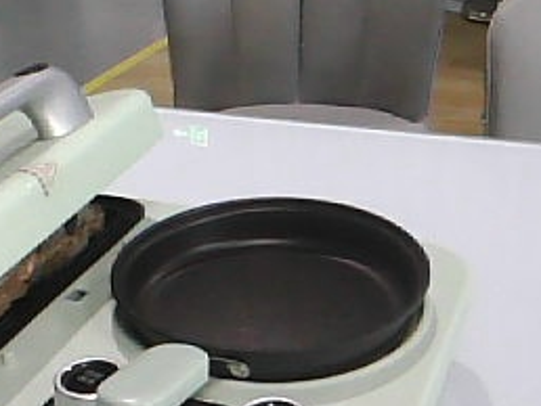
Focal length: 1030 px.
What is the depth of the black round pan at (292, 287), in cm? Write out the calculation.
Actual size: about 15.5 cm
Opposite edges: (114, 289), (424, 289)
Apparent size = 424 - 114 = 310 px
Distance from the camera = focal length * actual size / apparent size = 1030 * 15.5 / 310 = 51.5 cm
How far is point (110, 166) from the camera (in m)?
0.556
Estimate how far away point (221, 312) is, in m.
0.533
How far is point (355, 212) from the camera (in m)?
0.584
